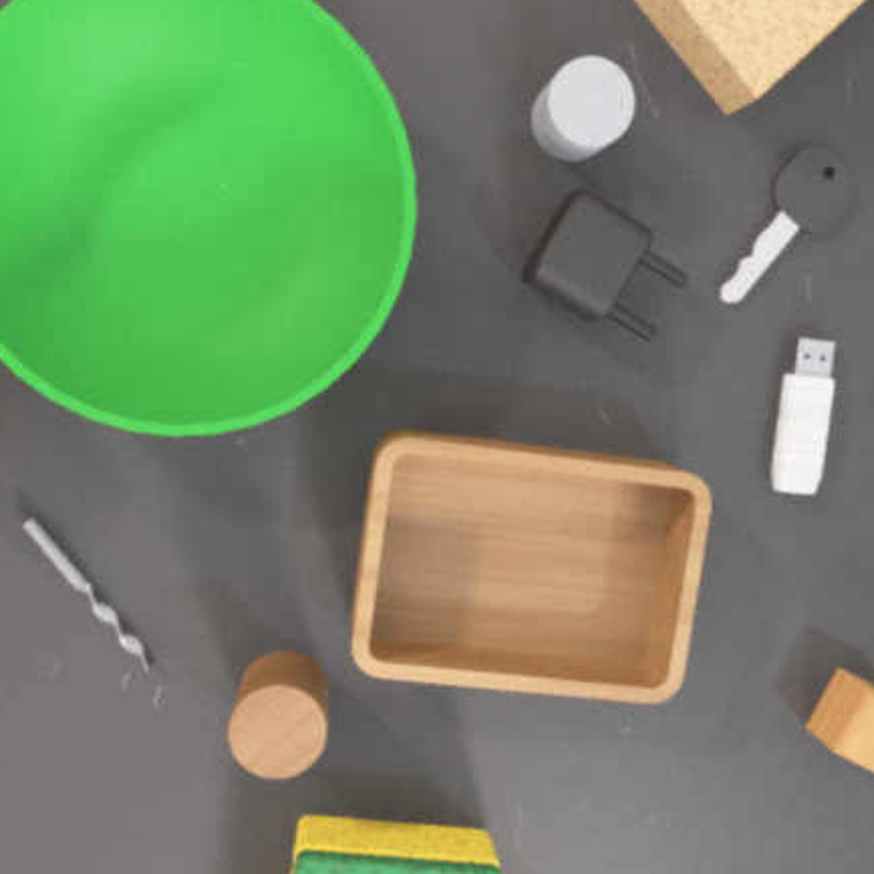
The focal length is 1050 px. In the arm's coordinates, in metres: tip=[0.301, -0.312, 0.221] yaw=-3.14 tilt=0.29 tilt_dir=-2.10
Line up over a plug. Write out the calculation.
Plug: at (595, 260)
Spot straight below the gripper: (395, 495)
Gap right in the image ≈ 0.059 m
Gap up in the image ≈ 0.071 m
Image right, in the arm's axes = (cos(yaw), sin(yaw)) = (cos(-3.14), sin(-3.14)) = (-1.000, -0.002)
Image up, in the arm's axes = (-sin(yaw), cos(yaw)) = (0.002, -1.000)
Move = gap right × image right + gap up × image up = 0.059 × (-1.000, -0.002) + 0.071 × (0.002, -1.000) = (-0.059, -0.071) m
New position = tip + move = (0.301, -0.312) + (-0.059, -0.071) = (0.242, -0.383) m
Distance to move = √((-0.059)² + (-0.071)²) = 0.092 m
Lined up already (within 0.02 m)? 0.092 ≥ 0.02, so no
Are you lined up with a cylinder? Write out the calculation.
Cylinder: at (280, 715)
Spot straight below the gripper: (395, 495)
Gap right in the image ≈ -0.036 m
Gap up in the image ≈ -0.057 m
Image right, in the arm's axes = (cos(yaw), sin(yaw)) = (cos(-3.14), sin(-3.14)) = (-1.000, -0.002)
Image up, in the arm's axes = (-sin(yaw), cos(yaw)) = (0.002, -1.000)
Move = gap right × image right + gap up × image up = -0.036 × (-1.000, -0.002) + (-0.057) × (0.002, -1.000) = (0.036, 0.057) m
New position = tip + move = (0.301, -0.312) + (0.036, 0.057) = (0.337, -0.255) m
Distance to move = √(0.036² + 0.057²) = 0.067 m
Lined up (within 0.02 m)? 0.067 ≥ 0.02, so no
